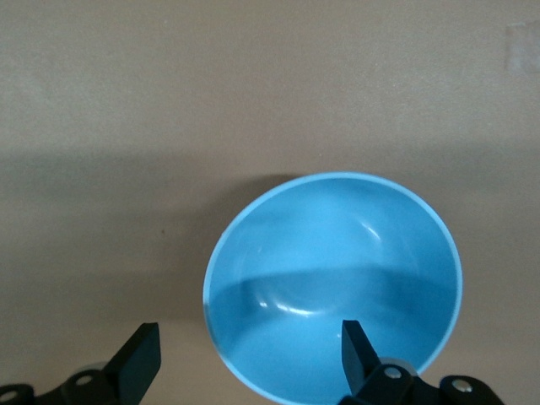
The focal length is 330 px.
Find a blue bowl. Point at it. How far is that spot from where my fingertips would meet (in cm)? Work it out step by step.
Where the fingertips would meet: pixel (252, 329), depth ≈ 16.4 cm
Blue bowl: pixel (331, 248), depth ≈ 21.1 cm
Forward = object depth - fingertip depth = 21.1 - 16.4 = 4.7 cm
Right of the fingertips ≈ 4.8 cm
Down from the fingertips ≈ -3.5 cm
Distance = sqrt(forward^2 + right^2 + down^2) = sqrt(4.7^2 + 4.8^2 + (-3.5)^2) = 7.6 cm
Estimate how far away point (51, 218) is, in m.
0.207
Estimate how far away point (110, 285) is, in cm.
21.8
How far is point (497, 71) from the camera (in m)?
0.199
